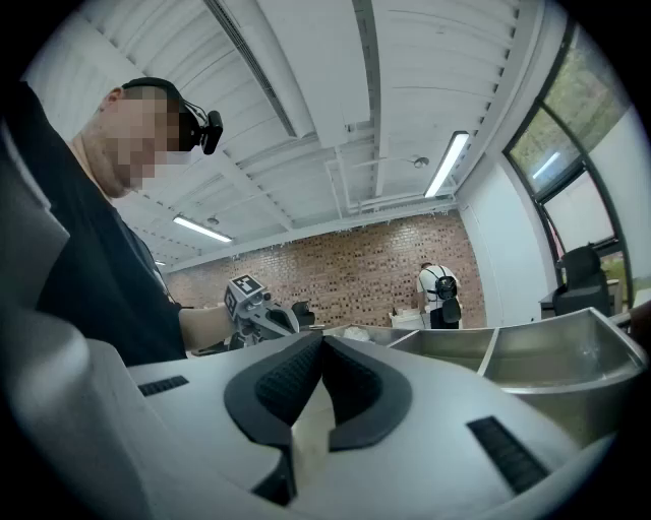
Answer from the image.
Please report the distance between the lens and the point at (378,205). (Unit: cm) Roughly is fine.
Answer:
About 245 cm from the camera.
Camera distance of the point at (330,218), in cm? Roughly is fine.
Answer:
Somewhere near 309 cm.
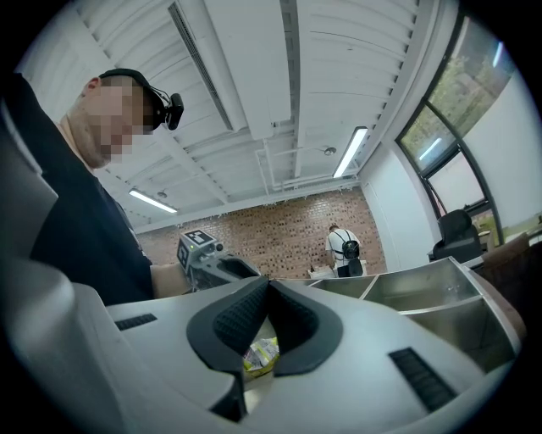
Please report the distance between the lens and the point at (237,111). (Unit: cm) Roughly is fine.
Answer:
About 106 cm from the camera.
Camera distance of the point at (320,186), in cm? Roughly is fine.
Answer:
Somewhere near 282 cm.
